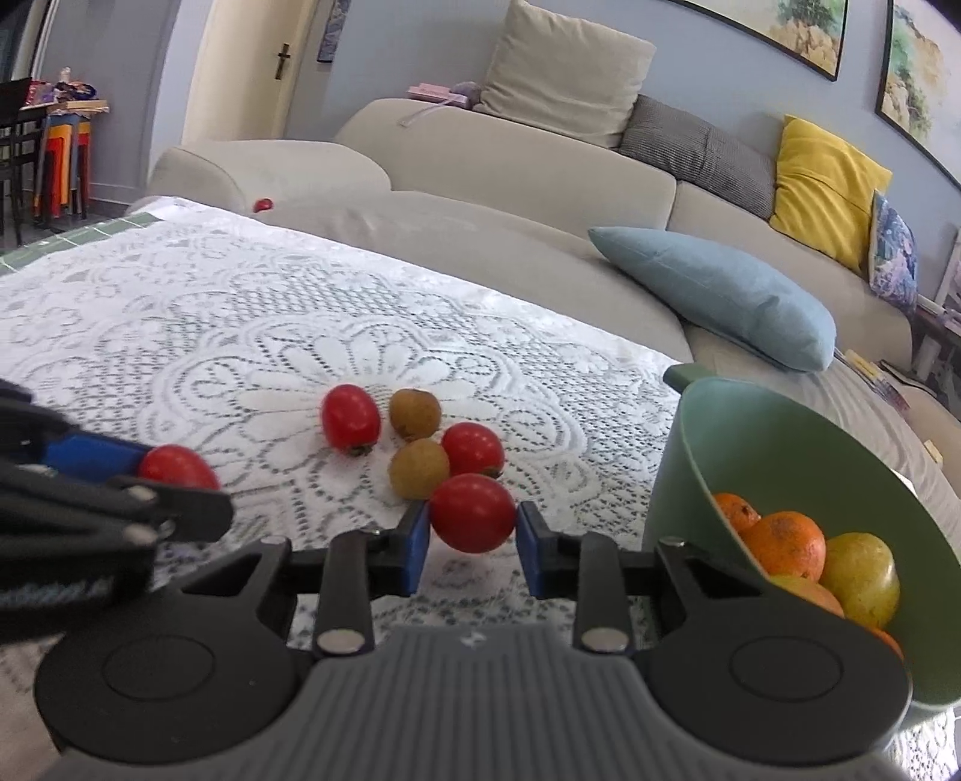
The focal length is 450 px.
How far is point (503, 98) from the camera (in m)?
1.086
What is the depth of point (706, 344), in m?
0.613
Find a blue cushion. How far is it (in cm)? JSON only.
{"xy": [715, 286], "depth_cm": 60.2}
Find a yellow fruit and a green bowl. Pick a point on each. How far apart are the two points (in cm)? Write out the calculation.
Yellow fruit: at (418, 467), depth ≈ 19.2 cm
Green bowl: at (745, 440), depth ≈ 21.4 cm
Difference across the image ≈ 17.2 cm
Depth difference = 21.4 − 19.2 = 2.2 cm
Distance = √(difference across the image² + depth difference²) = √(17.2² + 2.2²) = 17.3 cm
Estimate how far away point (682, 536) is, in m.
0.122
